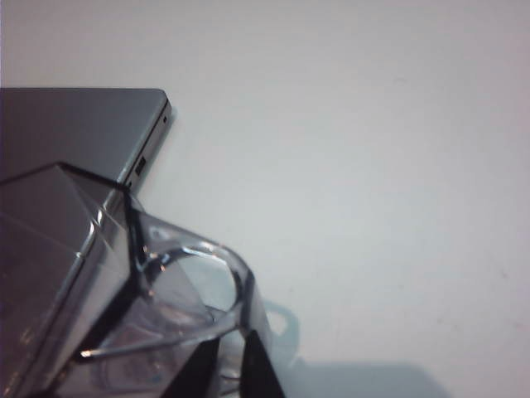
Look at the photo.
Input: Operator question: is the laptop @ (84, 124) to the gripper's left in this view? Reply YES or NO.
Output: YES
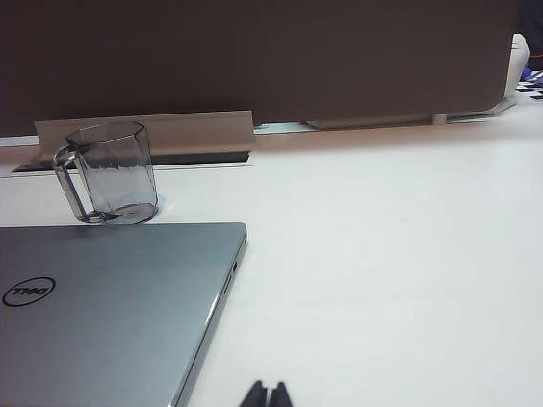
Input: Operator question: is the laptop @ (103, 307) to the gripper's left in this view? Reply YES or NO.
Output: YES
